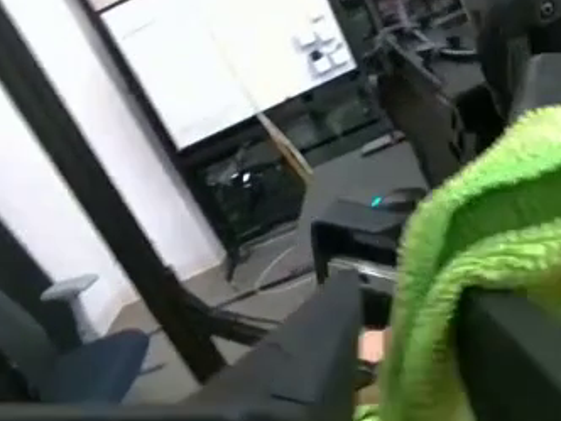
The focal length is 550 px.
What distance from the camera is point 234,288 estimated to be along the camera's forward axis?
3560 mm

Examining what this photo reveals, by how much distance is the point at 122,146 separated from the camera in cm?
379.9

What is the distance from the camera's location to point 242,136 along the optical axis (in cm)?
386.2

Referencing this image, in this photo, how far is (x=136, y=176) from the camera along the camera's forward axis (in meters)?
3.830

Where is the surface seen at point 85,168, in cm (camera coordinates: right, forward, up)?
(-20.5, 62.3, 4.6)

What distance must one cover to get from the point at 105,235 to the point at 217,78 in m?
3.158

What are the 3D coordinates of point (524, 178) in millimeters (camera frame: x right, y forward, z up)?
(44, 93, 6)

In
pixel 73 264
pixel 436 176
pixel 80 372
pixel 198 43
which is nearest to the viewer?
pixel 436 176

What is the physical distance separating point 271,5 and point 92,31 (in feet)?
3.935

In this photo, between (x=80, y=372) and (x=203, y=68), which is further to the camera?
(x=203, y=68)

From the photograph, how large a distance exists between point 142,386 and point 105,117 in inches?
78.86

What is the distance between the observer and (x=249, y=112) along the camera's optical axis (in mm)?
3712

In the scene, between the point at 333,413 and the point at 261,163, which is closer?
the point at 333,413

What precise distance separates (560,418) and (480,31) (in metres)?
0.198

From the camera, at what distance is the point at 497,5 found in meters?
0.209

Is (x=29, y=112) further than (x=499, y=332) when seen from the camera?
Yes

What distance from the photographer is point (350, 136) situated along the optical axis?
3684 mm

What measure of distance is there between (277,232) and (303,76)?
109.4 centimetres

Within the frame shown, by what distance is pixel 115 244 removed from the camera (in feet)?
2.140

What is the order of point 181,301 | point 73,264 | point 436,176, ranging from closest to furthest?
1. point 436,176
2. point 181,301
3. point 73,264

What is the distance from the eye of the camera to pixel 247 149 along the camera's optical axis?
153.36 inches

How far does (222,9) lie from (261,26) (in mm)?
267

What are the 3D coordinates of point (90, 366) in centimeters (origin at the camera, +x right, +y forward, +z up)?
(-71.3, 223.4, -59.2)
